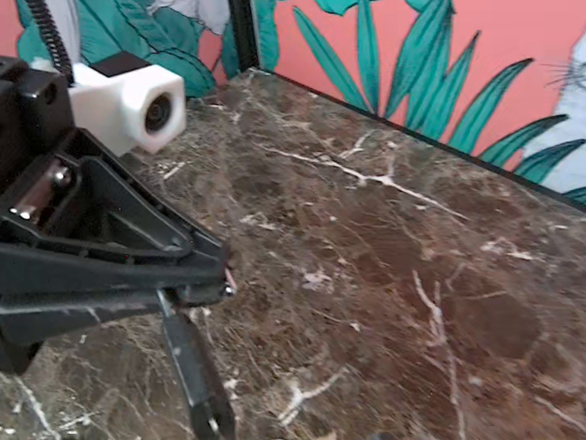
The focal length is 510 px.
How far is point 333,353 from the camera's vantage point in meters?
0.468

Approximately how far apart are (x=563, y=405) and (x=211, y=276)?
0.357m

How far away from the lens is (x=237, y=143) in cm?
71.0

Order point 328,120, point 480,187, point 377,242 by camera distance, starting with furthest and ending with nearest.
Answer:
1. point 328,120
2. point 480,187
3. point 377,242

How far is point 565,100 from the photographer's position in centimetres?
56.1

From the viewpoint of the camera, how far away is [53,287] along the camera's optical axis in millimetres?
159

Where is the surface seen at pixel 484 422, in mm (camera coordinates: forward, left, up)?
(420, -136, -138)

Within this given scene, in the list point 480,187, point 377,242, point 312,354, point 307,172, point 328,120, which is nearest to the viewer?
point 312,354

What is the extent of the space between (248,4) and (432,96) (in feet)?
1.164

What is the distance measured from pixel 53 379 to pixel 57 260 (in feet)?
1.212

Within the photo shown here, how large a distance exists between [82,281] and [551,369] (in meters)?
0.400

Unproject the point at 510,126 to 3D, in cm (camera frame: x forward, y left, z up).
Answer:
(61.7, -24.1, 10.1)

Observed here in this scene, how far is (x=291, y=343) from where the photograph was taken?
0.478 metres

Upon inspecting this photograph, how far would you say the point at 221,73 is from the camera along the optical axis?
0.892m

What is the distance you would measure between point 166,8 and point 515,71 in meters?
0.497

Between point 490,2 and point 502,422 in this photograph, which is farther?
point 490,2

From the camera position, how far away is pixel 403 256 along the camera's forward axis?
0.539 m

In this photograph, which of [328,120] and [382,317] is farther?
[328,120]

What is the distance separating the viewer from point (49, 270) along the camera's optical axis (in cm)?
15.5

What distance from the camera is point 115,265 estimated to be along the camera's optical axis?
16.2 cm

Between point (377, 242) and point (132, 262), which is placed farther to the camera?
point (377, 242)

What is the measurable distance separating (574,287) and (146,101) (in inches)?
16.66

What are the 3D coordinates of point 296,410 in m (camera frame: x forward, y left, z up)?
(0.435, 0.002, -0.142)
